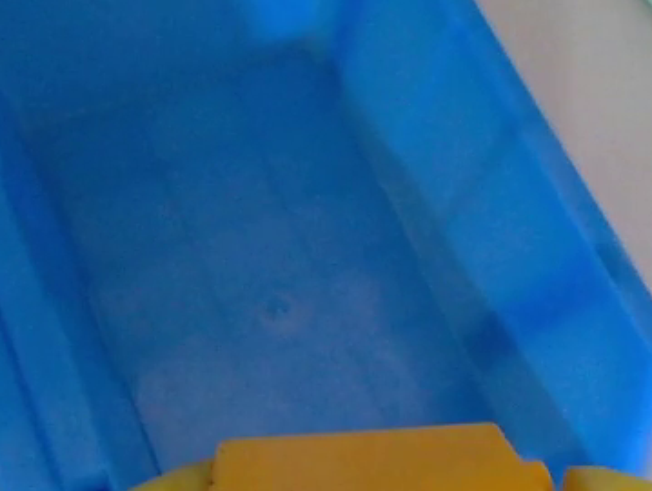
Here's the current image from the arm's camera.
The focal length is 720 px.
Input: what is the distance from camera to the spot at <456, 271> minus the distance to the spot at <46, 304>
A) 2.4in B) 4.0in
Output: B
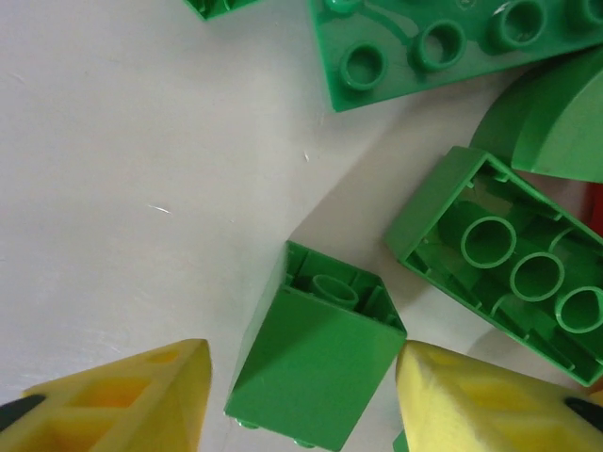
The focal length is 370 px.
Input: what is the distance from camera to the spot at <76, 160> minus the distance to the spot at <423, 408>
A) 0.7in B) 0.4in C) 1.1in
Output: C
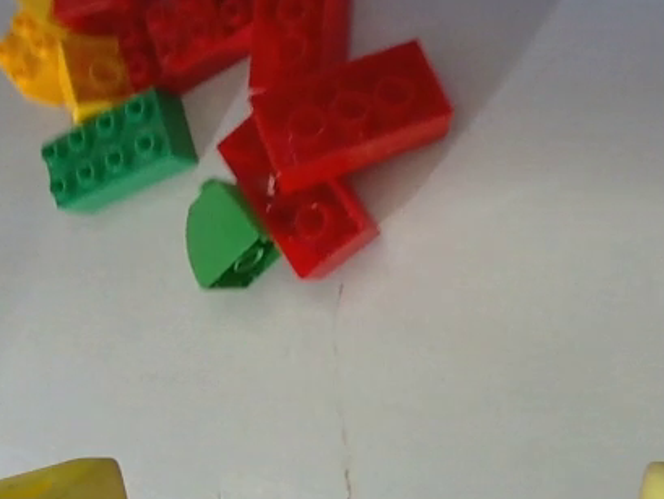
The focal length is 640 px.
Input: what is the distance from camera to the spot at <18, 142> minus the distance to the spot at <471, 161>
A) 6.6in B) 3.5in
Output: B
